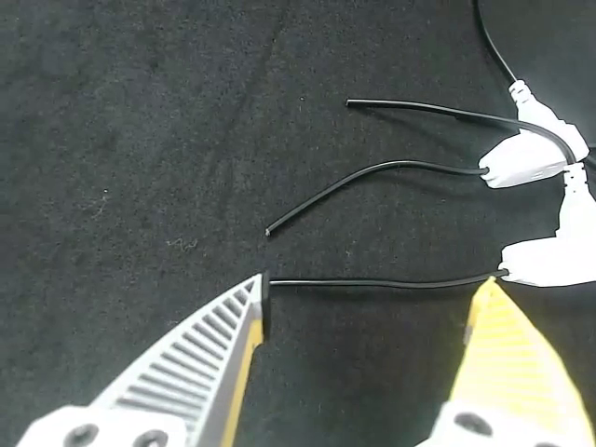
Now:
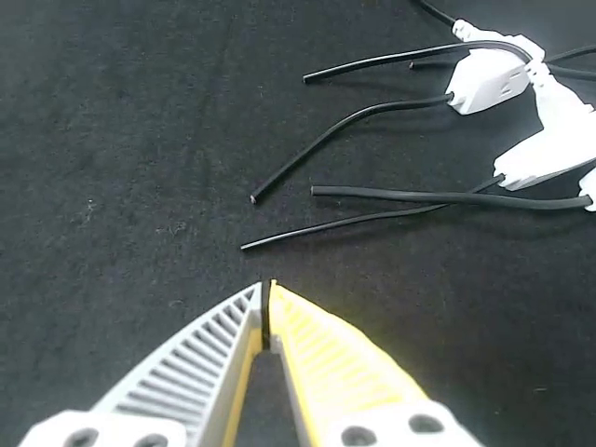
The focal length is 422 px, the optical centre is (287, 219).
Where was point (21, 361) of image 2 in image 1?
[17, 349]
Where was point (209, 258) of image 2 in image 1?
[214, 282]
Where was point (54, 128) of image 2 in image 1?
[78, 93]
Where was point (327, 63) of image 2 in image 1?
[375, 87]
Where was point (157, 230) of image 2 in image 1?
[168, 241]
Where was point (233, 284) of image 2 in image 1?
hidden
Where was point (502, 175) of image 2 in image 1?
[506, 271]
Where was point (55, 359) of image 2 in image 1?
[50, 354]
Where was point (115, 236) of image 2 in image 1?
[125, 236]
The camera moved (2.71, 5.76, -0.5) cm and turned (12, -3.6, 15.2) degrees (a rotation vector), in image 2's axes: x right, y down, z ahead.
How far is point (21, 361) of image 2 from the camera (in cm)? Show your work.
Same point in image 1: (17, 349)
Lens distortion: small
With the camera's turn undone = (17, 349) rotated by (-12, 3.6, -15.2) degrees = (84, 517)
Parallax in y = 517 - 361 = 156 px
Pixels from centre = 517 - 219 = 298 px
Depth = (focal length · move down - pixels from centre · move ahead) / parallax = (422 · 5.76 - 298 · (-0.5)) / 156 = (2430.72 - (-149)) / 156 = 2579.72 / 156 = 16.5 cm
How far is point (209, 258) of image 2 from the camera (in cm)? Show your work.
Same point in image 1: (214, 282)
Lens distortion: small
With the camera's turn undone = (214, 282) rotated by (-12, 3.6, -15.2) degrees = (269, 390)
Parallax in y = 390 - 258 = 132 px
Pixels from centre = 390 - 219 = 171 px
Depth = (focal length · move down - pixels from centre · move ahead) / parallax = (422 · 5.76 - 171 · (-0.5)) / 132 = (2430.72 - (-85.5)) / 132 = 2516.22 / 132 = 19.1 cm
